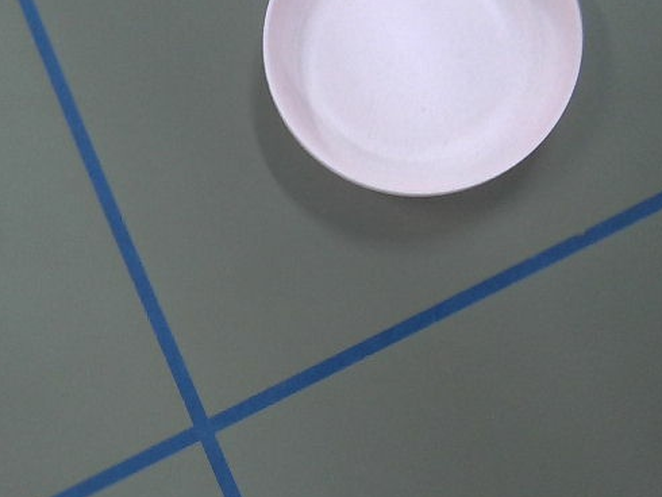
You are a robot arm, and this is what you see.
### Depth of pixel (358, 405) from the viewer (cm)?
39.7

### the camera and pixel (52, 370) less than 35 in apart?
yes

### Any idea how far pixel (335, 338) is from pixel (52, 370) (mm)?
186

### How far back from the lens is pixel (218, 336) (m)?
0.405

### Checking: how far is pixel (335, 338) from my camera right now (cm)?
40.2

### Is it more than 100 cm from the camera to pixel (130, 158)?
no

